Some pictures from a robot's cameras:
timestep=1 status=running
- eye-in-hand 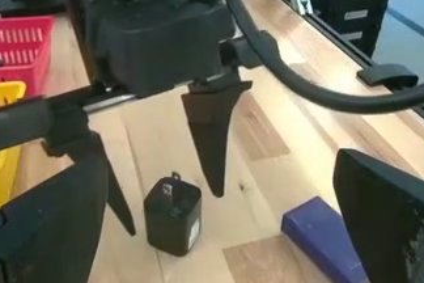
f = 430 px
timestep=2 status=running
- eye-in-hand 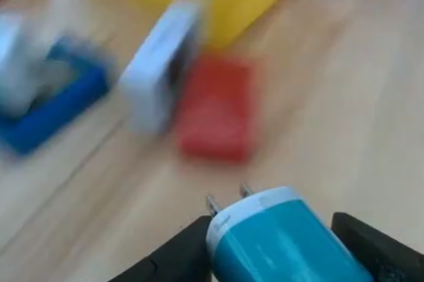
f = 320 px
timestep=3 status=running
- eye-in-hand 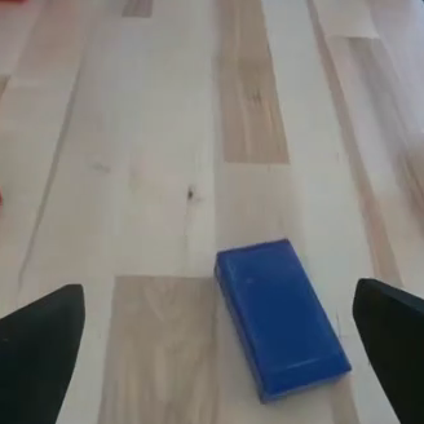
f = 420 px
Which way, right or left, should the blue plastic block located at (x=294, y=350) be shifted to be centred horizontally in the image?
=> Left.
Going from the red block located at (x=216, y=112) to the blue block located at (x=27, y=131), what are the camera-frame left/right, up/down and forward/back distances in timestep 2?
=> 0.08 m left / 0.01 m down / 0.02 m back.
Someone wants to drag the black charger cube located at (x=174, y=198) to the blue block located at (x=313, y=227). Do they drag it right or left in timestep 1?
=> Right.
